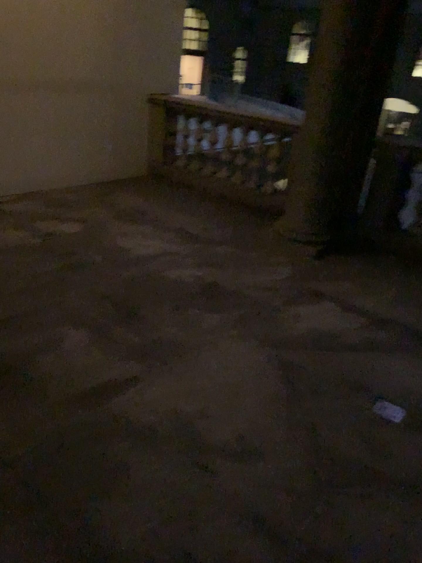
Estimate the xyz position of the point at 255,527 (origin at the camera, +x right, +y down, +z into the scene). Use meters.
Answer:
(0.16, 0.90, 1.66)

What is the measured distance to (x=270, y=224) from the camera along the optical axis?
4.75m

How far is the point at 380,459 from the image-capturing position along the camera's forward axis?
202cm

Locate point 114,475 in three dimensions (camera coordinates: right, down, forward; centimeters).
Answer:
(-37, 77, 180)

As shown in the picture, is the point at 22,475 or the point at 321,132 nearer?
the point at 22,475

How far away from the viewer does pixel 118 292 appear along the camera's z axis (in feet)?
10.3

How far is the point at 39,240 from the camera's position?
12.4 ft

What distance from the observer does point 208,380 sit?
2404mm

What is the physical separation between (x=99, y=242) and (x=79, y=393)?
6.33 ft

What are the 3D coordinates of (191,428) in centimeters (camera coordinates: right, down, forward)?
(-8, 68, 207)

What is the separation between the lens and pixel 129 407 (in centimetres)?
216

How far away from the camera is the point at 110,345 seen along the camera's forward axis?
257cm

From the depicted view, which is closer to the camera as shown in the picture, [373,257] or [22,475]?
[22,475]

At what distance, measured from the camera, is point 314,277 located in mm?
3727

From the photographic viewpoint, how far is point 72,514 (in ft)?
5.34

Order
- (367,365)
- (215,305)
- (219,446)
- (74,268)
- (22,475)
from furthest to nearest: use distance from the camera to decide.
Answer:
(74,268) → (215,305) → (367,365) → (219,446) → (22,475)

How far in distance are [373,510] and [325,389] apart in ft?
2.37

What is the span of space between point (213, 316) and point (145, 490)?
4.54ft

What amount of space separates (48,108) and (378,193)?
11.2ft

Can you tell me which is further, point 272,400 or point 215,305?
point 215,305

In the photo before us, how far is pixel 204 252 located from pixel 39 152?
2212 millimetres

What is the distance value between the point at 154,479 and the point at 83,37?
15.0 ft

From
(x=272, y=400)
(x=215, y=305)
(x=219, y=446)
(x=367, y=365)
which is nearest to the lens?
(x=219, y=446)
